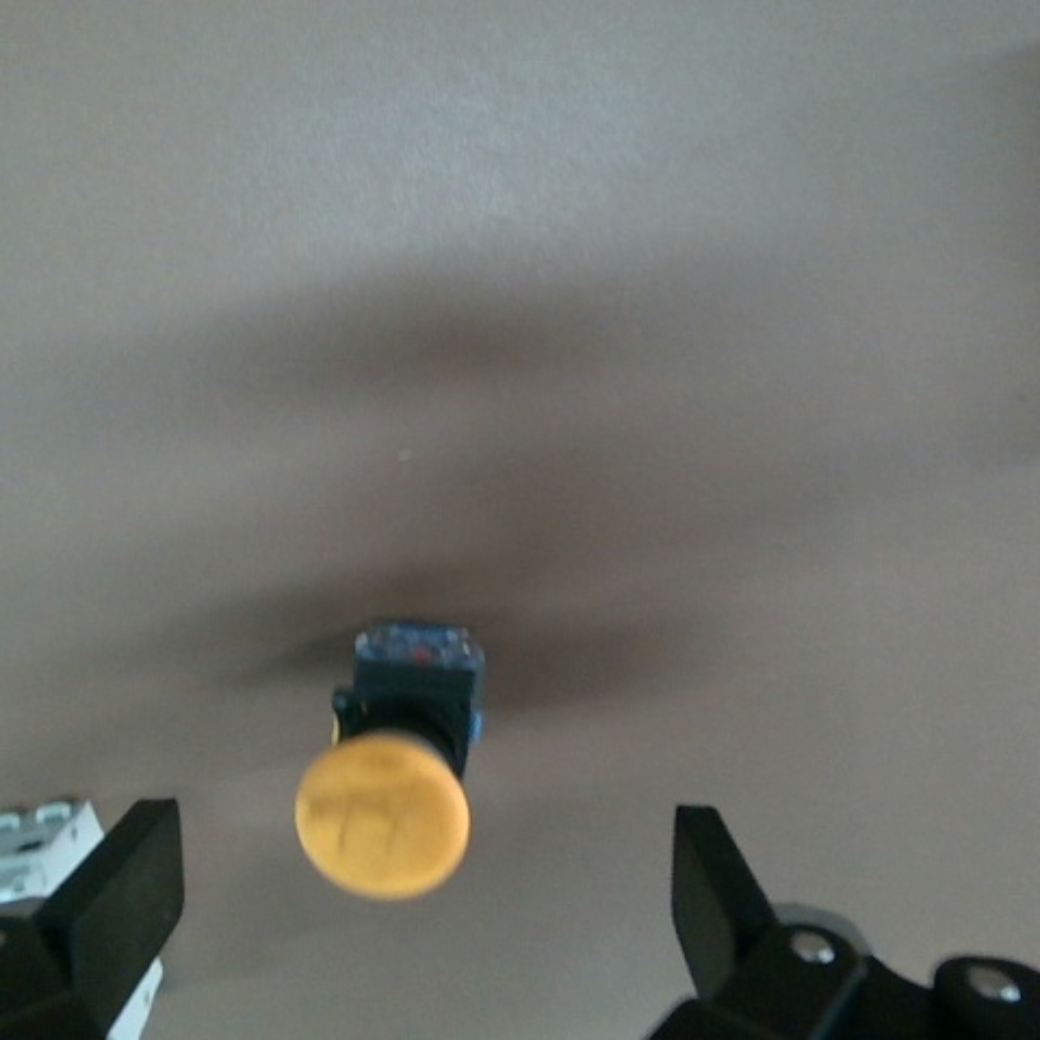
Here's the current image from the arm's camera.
Which would be the incorrect pick if the instruction was 'take the one on the right in this view', the yellow cap at (382, 802) or the white breaker? -> the white breaker
If x runs from the photo's left edge rightward, is the white breaker's x minus the yellow cap at (382, 802)'s x positive? -> no
